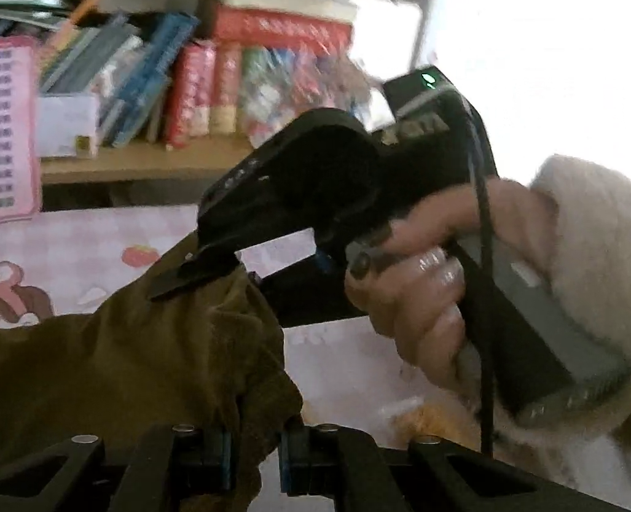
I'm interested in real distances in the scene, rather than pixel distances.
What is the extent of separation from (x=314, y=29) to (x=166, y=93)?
22.5 cm

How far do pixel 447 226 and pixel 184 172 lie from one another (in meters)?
0.43

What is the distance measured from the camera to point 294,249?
1.650 feet

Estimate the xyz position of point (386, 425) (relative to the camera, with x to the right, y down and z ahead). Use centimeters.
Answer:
(5.4, 12.2, 31.5)

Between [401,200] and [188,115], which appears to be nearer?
[401,200]

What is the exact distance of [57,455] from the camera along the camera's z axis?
0.08 metres

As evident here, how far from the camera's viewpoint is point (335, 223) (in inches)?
8.36

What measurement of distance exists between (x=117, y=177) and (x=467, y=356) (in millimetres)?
467

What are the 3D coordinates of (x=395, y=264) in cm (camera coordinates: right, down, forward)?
(3.2, 0.3, 17.9)

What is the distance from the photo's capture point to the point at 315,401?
0.32 meters

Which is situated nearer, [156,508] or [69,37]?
[156,508]

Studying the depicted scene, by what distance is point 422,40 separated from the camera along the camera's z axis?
56.1cm

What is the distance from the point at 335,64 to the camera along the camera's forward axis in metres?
0.60

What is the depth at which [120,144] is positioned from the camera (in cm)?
54.8

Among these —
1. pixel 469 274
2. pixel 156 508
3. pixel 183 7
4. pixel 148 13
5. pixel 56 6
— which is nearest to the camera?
pixel 156 508

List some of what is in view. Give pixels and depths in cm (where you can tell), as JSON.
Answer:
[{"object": "garment", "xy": [62, 364]}, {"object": "printed sheet", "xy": [74, 254], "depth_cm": 40.0}]

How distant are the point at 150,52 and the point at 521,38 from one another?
0.48 m

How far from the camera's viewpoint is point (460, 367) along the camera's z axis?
16.5cm
